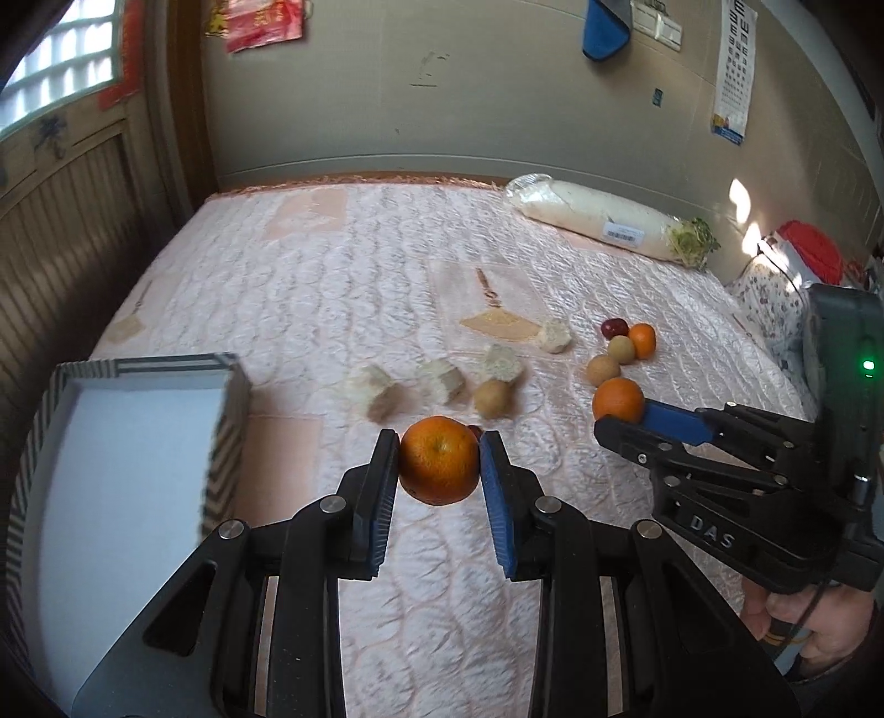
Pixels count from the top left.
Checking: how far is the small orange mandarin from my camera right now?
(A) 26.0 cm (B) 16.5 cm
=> A
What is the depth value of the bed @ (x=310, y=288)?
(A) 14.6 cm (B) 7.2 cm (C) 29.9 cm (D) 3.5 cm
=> C
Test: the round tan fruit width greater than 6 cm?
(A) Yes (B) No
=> B
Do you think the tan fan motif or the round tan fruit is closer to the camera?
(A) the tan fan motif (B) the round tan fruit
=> B
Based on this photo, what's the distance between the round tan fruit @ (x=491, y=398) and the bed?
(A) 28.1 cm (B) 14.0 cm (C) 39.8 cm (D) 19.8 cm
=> D
